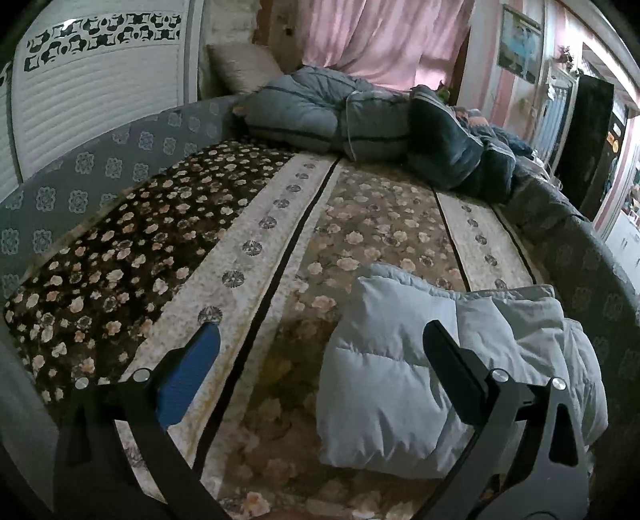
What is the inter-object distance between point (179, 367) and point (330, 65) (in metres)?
2.152

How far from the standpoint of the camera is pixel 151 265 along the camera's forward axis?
47.3 centimetres

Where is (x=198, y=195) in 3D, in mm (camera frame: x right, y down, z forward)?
(-389, -214, 725)

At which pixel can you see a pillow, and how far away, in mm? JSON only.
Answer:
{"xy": [244, 67], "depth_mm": 1254}

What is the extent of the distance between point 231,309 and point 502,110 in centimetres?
243.6

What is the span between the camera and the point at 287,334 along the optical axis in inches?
15.55

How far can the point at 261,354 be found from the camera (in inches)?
14.19

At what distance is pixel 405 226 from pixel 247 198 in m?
0.474

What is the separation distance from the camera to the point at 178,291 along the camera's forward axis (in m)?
0.435

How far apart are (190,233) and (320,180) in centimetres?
49.0

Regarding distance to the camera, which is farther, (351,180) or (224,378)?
(351,180)

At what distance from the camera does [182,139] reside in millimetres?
897

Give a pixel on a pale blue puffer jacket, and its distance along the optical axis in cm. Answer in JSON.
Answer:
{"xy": [404, 384], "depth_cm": 21.4}

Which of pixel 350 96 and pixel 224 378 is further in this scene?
pixel 350 96

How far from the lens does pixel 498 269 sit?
0.583m

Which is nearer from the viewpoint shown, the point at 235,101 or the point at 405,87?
the point at 235,101

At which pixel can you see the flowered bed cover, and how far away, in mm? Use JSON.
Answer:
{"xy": [248, 256], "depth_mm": 534}

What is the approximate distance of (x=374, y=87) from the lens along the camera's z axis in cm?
119.6

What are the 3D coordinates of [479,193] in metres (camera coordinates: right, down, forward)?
(0.714, -0.301, 0.912)

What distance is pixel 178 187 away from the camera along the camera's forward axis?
2.461 ft
